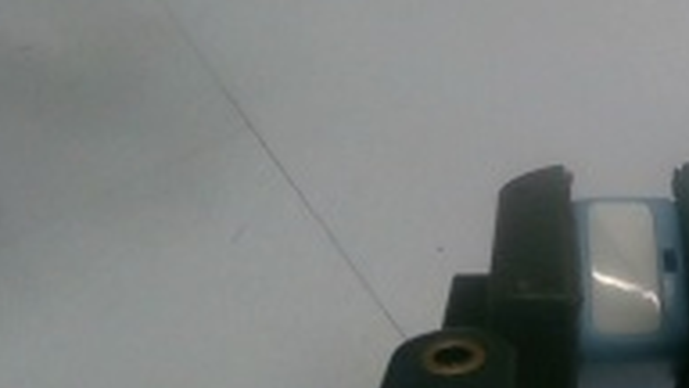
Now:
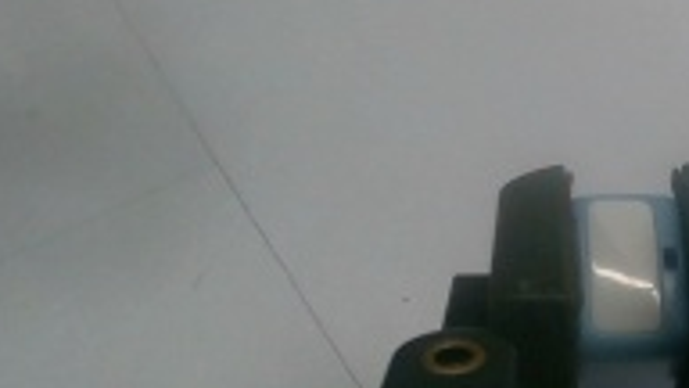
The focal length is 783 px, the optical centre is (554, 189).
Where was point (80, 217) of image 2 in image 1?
[121, 180]
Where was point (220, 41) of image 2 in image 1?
[249, 14]
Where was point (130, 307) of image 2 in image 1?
[173, 262]
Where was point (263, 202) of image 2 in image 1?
[298, 163]
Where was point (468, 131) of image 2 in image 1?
[496, 92]
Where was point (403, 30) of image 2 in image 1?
[428, 0]
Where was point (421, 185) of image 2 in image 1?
[452, 143]
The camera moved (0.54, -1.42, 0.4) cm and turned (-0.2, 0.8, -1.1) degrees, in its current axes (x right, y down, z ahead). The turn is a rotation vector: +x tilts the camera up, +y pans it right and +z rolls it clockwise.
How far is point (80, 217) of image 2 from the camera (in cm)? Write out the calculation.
Same point in image 1: (121, 180)
Lens distortion: small
Corrected for the turn = (121, 180) rotated by (0.2, -0.8, 1.1) degrees = (107, 169)
Disparity in y = 169 − 217 = -48 px
Pixels from centre = 169 − 189 = -20 px
Depth = (focal length × move down − pixels from centre × move ahead) ÷ disparity = (783 × (-1.42) − (-20) × 0.4) ÷ (-48) = (-1111.86 − (-8)) ÷ (-48) = -1103.86 ÷ (-48) = 23.0 cm
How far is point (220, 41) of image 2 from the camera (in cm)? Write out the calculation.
Same point in image 1: (249, 14)
Lens distortion: small
Corrected for the turn = (249, 14) rotated by (0.2, -0.8, 1.1) degrees = (240, 4)
Disparity in y = 4 − 41 = -37 px
Pixels from centre = 4 − 189 = -185 px
Depth = (focal length × move down − pixels from centre × move ahead) ÷ disparity = (783 × (-1.42) − (-185) × 0.4) ÷ (-37) = (-1111.86 − (-74)) ÷ (-37) = -1037.86 ÷ (-37) = 28.1 cm
